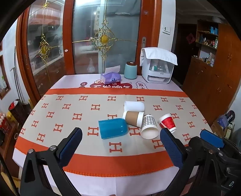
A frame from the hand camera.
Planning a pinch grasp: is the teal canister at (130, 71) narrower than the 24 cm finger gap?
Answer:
yes
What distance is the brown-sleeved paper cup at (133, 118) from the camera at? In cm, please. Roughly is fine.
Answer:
36
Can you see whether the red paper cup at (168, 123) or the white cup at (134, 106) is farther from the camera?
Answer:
white cup
